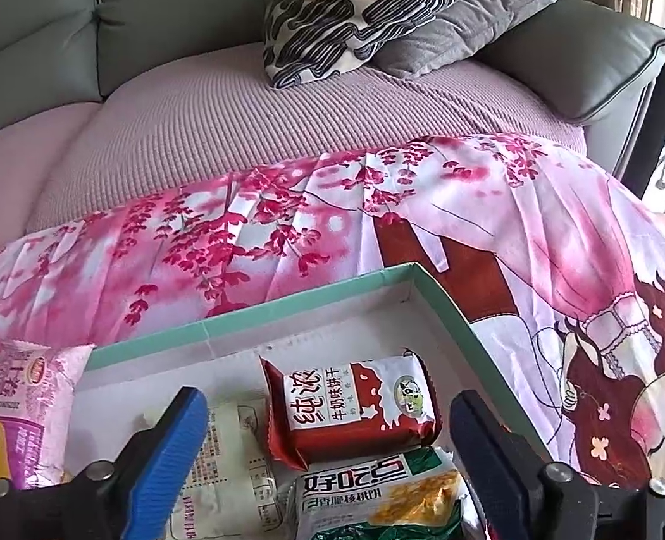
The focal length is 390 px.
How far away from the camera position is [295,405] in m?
0.159

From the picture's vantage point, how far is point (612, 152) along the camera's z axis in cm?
53.7

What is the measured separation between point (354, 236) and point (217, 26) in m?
0.713

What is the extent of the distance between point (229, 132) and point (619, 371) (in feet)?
1.361

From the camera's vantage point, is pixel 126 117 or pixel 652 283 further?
pixel 126 117

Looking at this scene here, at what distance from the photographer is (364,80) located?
1.508 ft

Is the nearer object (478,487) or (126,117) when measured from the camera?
(478,487)

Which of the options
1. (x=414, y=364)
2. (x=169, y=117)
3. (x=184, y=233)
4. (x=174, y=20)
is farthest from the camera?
(x=174, y=20)

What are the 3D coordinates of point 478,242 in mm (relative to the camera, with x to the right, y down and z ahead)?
(105, -20, 267)

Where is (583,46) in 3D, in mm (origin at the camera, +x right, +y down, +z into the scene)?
(376, -341, 424)

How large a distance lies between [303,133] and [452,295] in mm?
246

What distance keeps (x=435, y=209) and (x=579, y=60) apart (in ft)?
1.354

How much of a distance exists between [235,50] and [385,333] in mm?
704

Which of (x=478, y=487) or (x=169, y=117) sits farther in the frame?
(x=169, y=117)

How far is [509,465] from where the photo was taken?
71mm

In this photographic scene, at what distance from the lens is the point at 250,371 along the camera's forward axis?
0.200 meters

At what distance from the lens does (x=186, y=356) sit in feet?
0.656

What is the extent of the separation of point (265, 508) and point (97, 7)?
41.40 inches

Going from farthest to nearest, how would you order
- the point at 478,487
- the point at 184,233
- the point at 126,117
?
the point at 126,117
the point at 184,233
the point at 478,487

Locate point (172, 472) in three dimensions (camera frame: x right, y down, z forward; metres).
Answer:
(-0.039, 0.049, 0.079)

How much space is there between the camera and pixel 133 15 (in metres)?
0.656

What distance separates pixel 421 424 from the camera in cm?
15.1

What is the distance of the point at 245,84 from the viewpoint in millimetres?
477
